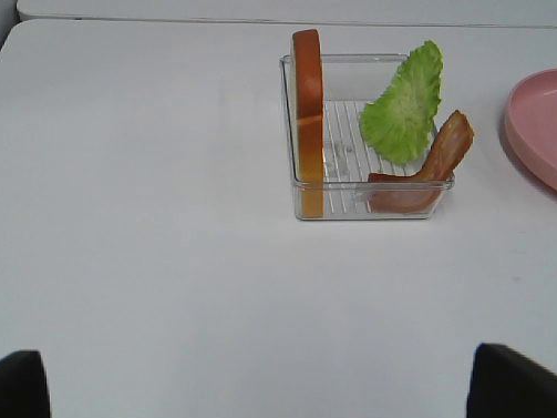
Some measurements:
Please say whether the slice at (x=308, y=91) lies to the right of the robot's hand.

yes

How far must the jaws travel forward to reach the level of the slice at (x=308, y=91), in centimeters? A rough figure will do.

~32 cm

